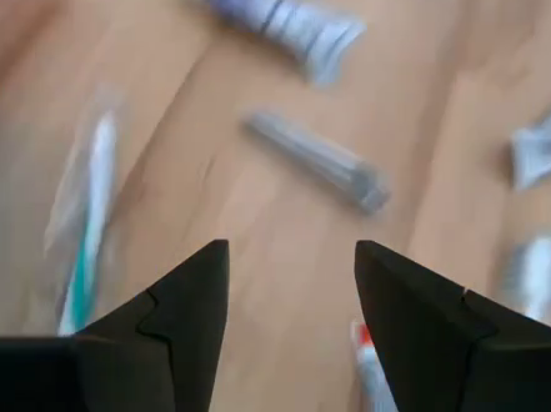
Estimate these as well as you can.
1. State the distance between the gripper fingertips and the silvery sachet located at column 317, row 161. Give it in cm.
9.4
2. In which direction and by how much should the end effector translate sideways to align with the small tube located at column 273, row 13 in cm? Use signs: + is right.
-0.3
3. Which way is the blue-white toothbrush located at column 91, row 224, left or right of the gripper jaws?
left
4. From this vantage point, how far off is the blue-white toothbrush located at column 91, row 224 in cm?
16.7
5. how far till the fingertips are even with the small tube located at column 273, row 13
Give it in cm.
12.2
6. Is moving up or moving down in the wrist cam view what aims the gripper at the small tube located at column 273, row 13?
up
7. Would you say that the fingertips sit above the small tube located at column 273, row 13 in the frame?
no
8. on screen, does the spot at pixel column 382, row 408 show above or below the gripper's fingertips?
below
